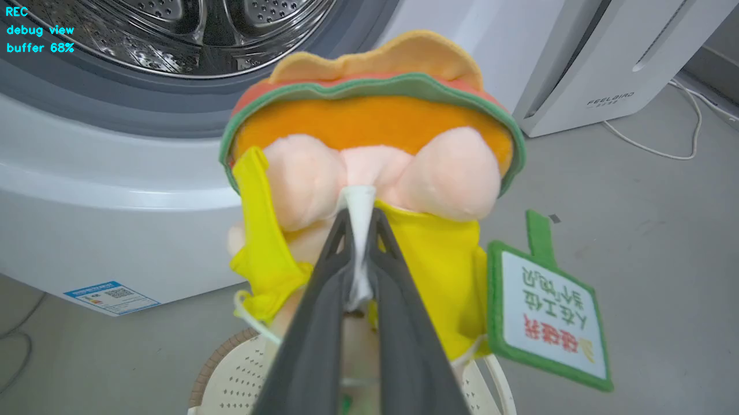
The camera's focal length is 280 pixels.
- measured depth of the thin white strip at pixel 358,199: 4 inches.
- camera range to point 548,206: 24 inches.
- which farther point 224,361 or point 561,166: Point 561,166.
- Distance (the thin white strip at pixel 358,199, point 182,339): 20 inches.
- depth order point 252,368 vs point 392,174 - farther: Point 252,368.
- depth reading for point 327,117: 5 inches.
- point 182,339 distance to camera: 18 inches.
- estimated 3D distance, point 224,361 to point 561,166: 31 inches.
